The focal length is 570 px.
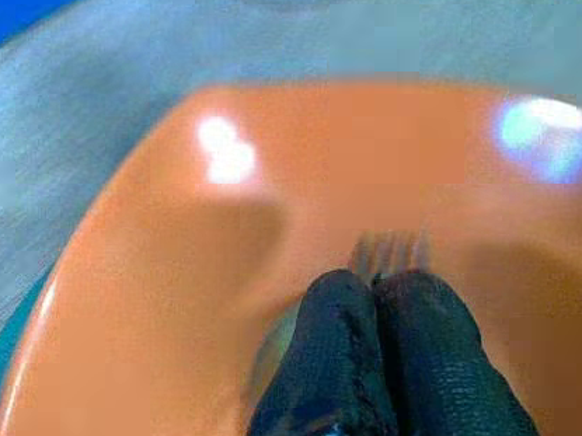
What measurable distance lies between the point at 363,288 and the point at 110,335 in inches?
3.85

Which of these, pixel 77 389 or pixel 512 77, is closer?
pixel 77 389

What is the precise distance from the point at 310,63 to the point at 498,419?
0.22 meters

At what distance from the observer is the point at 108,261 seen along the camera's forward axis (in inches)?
6.30

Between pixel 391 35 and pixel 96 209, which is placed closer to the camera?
pixel 96 209

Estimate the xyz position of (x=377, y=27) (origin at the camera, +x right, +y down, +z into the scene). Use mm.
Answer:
(40, -88, 265)

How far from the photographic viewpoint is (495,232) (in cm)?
15.8

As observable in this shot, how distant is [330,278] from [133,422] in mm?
96

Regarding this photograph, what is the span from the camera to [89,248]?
0.16 meters

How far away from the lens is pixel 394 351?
0.07m

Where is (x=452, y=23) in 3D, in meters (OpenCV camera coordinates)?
(0.074, -0.089, 0.261)

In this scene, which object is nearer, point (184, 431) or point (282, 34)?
point (184, 431)

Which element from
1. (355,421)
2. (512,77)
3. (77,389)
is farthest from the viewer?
(512,77)

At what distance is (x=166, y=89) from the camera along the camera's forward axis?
266mm

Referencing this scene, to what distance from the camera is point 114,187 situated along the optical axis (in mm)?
160

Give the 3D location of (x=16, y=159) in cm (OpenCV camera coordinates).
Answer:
(-11.9, -2.5, 25.7)

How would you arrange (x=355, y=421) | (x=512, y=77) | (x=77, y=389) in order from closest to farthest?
(x=355, y=421) < (x=77, y=389) < (x=512, y=77)

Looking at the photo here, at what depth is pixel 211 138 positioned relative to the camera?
0.532 ft

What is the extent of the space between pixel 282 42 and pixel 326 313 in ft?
0.70

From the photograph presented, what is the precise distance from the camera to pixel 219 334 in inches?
6.68

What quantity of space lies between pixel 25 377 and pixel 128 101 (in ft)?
0.49

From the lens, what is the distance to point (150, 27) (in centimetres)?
28.5

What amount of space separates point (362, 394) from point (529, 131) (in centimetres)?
11.8
